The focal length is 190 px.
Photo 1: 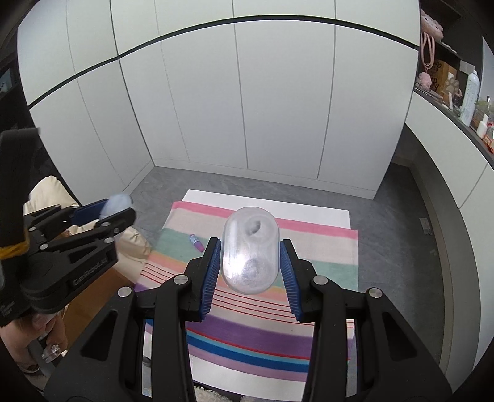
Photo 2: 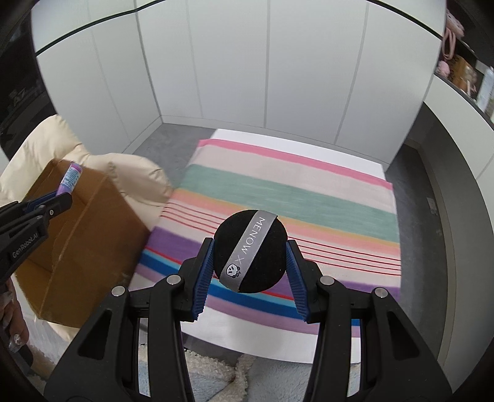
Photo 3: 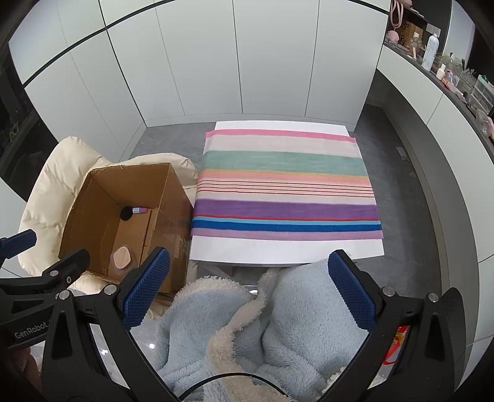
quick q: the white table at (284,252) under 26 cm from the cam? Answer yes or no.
no
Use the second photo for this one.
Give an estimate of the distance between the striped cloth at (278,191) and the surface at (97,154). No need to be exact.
approx. 115 cm
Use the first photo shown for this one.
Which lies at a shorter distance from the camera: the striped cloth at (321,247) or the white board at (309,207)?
the striped cloth
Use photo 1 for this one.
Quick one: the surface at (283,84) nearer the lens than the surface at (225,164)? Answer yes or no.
yes
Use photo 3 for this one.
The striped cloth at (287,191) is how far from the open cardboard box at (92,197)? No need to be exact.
approx. 59 cm
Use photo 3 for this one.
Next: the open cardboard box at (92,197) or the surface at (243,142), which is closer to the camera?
the open cardboard box at (92,197)
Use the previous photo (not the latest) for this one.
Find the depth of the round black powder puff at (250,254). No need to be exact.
approx. 10 cm
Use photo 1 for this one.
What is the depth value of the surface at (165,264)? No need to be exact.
approx. 45 cm
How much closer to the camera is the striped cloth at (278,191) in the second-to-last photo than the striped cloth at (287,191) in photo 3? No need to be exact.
12 cm
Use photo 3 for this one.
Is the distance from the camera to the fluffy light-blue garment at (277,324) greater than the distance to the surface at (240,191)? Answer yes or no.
no
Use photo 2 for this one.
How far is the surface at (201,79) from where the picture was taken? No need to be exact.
approx. 102 cm
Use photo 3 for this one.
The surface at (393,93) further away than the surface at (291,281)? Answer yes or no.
yes
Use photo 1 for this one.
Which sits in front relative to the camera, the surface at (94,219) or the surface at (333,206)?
the surface at (94,219)
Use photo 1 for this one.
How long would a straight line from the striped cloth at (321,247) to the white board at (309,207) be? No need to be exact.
approx. 14 cm
